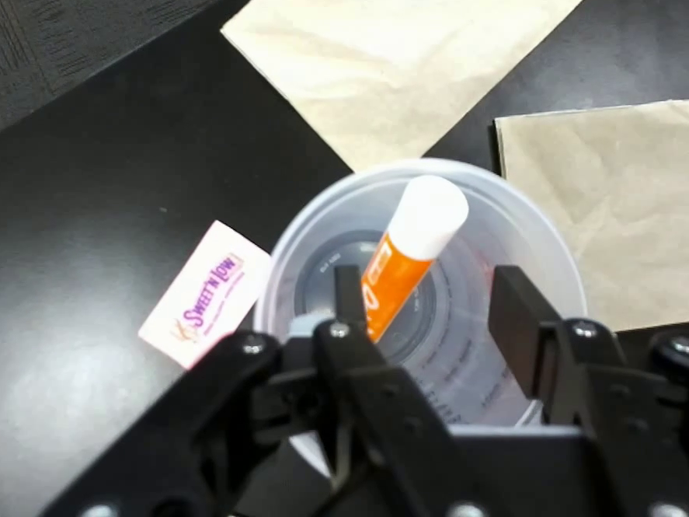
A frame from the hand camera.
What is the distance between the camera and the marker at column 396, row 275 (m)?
0.177 metres.
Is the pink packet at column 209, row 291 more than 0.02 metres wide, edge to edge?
Yes.
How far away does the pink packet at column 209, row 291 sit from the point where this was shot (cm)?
25.5 centimetres.
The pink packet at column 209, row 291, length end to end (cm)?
6.2 centimetres.
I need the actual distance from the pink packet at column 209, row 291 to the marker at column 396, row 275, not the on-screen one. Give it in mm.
108 millimetres.
